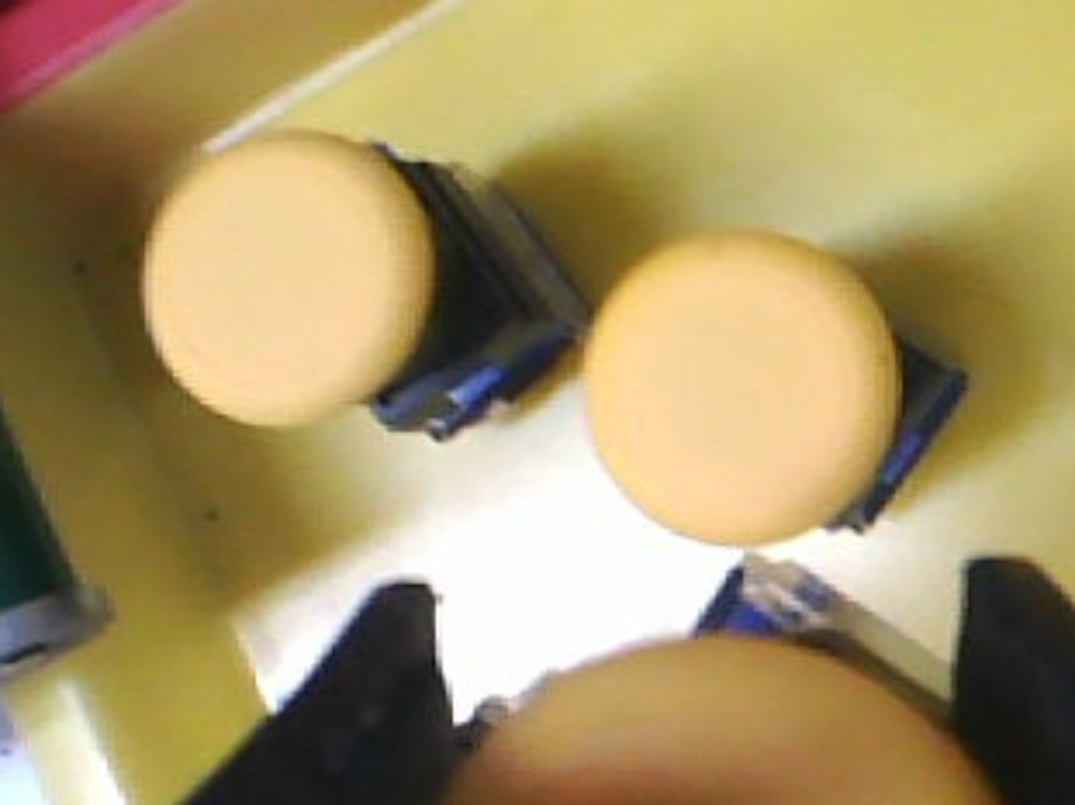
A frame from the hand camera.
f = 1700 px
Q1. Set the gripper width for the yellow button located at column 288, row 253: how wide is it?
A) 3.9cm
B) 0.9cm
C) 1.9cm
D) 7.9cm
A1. A

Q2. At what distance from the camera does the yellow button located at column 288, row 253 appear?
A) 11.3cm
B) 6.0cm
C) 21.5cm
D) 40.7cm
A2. C

